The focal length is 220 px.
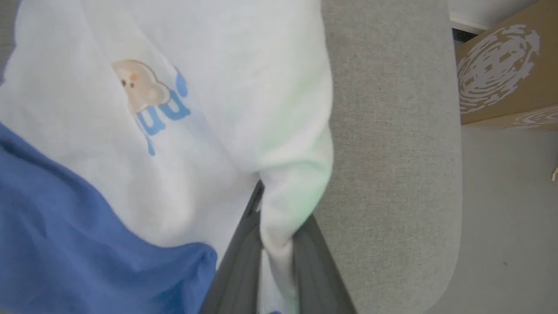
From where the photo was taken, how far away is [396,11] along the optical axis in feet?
0.625

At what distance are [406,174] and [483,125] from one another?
67.2cm

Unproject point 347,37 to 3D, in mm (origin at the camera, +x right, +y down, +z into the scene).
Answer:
(56, -96, 171)

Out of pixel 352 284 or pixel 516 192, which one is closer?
pixel 352 284

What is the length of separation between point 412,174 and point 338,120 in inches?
3.11

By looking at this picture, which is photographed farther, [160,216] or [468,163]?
[468,163]

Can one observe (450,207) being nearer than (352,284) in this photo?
No

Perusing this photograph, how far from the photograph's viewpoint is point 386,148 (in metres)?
0.171

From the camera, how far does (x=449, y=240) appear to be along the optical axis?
0.180 m

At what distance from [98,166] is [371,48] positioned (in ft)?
0.684

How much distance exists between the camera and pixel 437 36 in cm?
20.3

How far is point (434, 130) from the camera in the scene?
18.7 centimetres

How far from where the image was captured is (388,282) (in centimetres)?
16.1

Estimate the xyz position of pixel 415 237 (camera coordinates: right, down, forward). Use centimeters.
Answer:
(11.0, 6.5, 17.0)

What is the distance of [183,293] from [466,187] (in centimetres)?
76.5

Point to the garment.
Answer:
(217, 66)

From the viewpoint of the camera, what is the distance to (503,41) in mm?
503

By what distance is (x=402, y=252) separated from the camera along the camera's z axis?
6.52 inches
